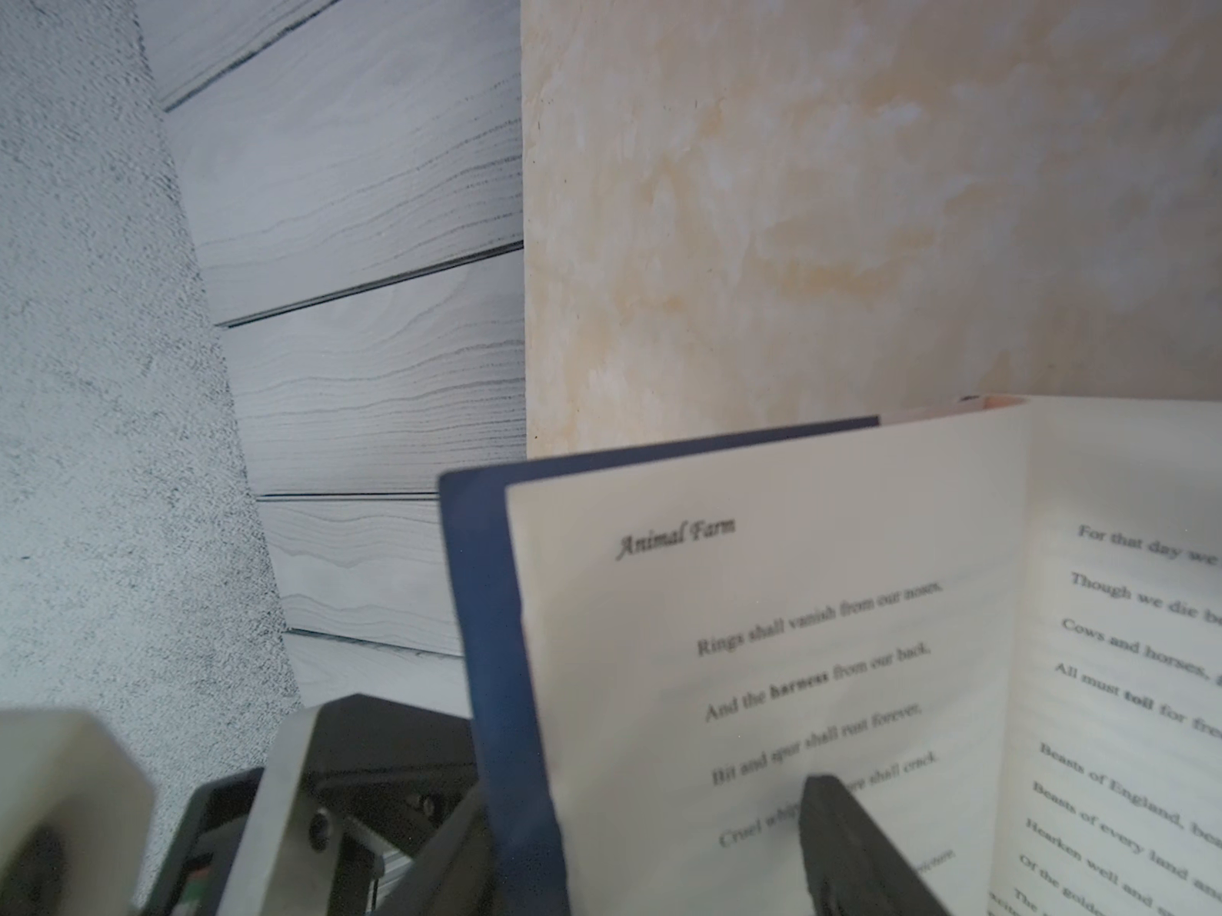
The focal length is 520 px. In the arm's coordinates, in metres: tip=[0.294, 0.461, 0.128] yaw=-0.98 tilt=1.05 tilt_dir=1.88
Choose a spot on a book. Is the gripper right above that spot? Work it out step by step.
Book: pixel (1044, 613)
Going straight down, the gripper lands at: (992, 624)
Gap right in the image: about 0.021 m
Gap up in the image: about 0.017 m
Image right, in the arm's axes = (cos(yaw), sin(yaw)) = (cos(-0.98), sin(-0.98)) = (0.557, -0.830)
Image up, in the arm's axes = (-sin(yaw), cos(yaw)) = (0.830, 0.557)
Move = gap right * image right + gap up * image up = 0.021 * (0.557, -0.830) + 0.017 * (0.830, 0.557) = (0.026, -0.008) m
Target = tip + move = (0.294, 0.461) + (0.026, -0.008) = (0.320, 0.453) m
Distance to move = sqrt(0.026^2 + (-0.008)^2) = 0.027 m
Lined up (within 0.02 m)? 0.027 >= 0.02, so no
